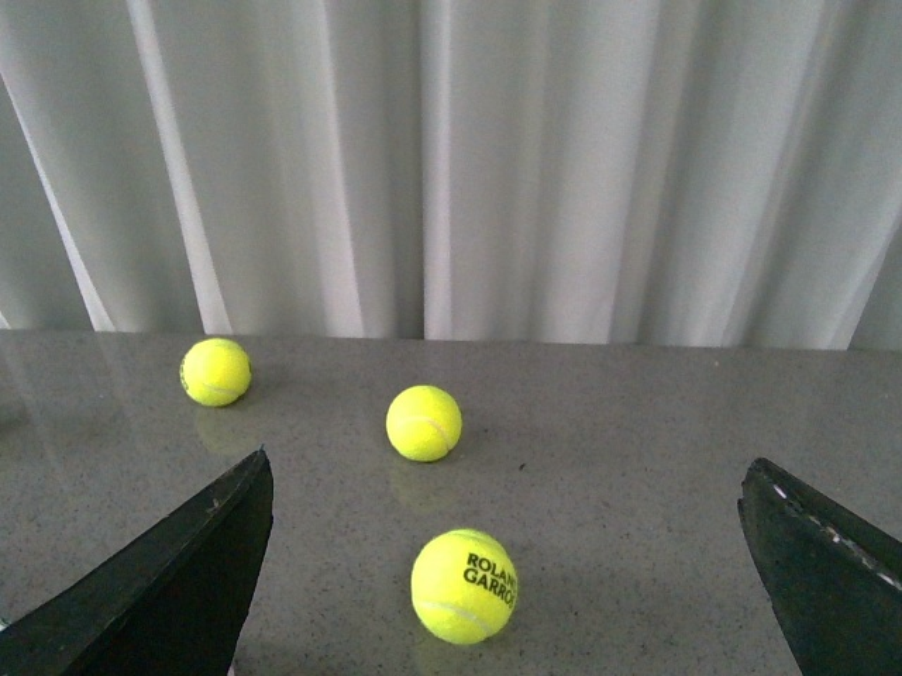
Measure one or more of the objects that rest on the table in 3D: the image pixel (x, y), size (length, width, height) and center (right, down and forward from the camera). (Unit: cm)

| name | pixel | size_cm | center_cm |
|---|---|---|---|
| yellow tennis ball | [465, 583] | [6.3, 4.6, 6.5] | [0.9, 16.5, 34.9] |

